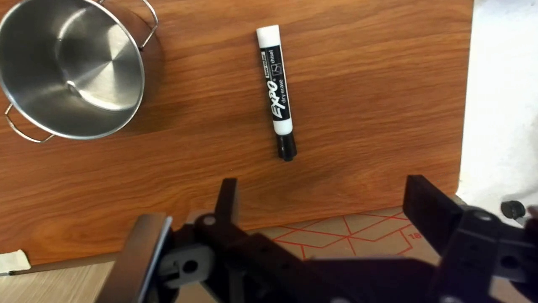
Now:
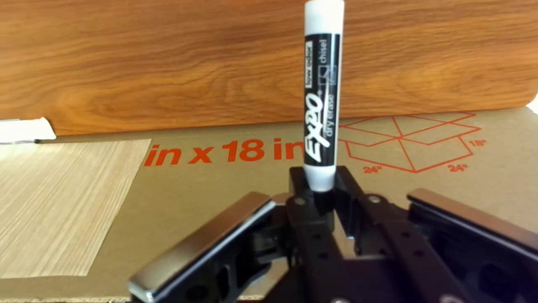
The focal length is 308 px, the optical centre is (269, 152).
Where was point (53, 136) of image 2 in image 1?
[27, 266]
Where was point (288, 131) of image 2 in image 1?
hidden
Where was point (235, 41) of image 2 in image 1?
[193, 168]
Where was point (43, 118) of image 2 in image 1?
[19, 250]
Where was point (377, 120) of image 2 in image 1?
[328, 221]
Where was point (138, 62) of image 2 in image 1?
[110, 192]
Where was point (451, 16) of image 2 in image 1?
[366, 133]
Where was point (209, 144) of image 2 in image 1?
hidden
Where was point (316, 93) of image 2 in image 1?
moved
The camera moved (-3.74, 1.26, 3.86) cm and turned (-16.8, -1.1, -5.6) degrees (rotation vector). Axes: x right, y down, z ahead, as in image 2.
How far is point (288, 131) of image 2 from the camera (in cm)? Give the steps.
In image 1: hidden, so can't triangulate
Depth by eye ~ 29.9 cm
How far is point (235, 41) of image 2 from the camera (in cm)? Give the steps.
In image 1: (193, 168)
Lens distortion: small
Without the rotation = (193, 168) rotated by (16.8, 1.1, 5.6) degrees = (200, 69)
Disparity in x = 200 - 235 = -35 px
Pixels from centre = 200 - 269 = -69 px
Depth = (focal length * move right - pixels from centre * move ahead) / disparity = (308 * (-3.74) - (-69) * 3.86) / (-35) = (-1151.92 - (-266.34)) / (-35) = -885.58 / (-35) = 25.3 cm
